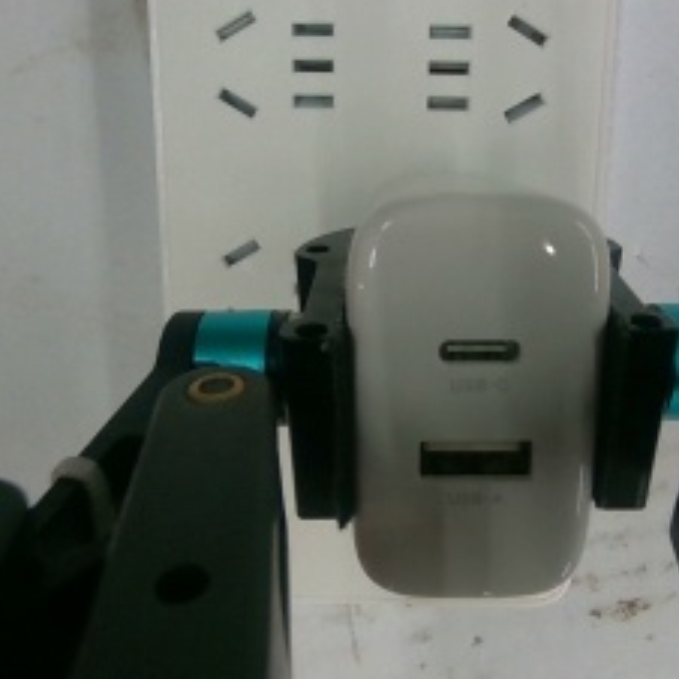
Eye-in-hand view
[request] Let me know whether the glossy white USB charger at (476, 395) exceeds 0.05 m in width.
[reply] no
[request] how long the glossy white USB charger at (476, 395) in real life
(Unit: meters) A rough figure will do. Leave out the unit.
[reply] 0.06
